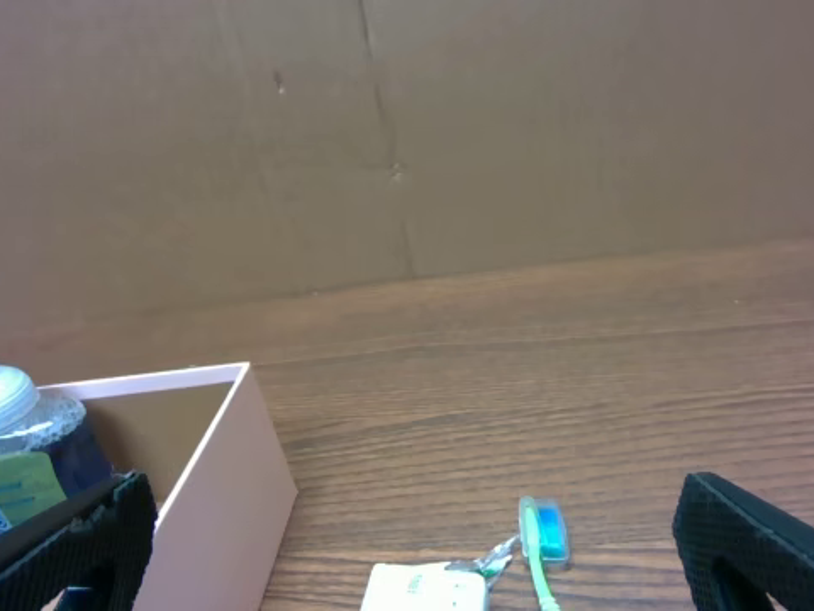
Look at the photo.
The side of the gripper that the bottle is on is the left.
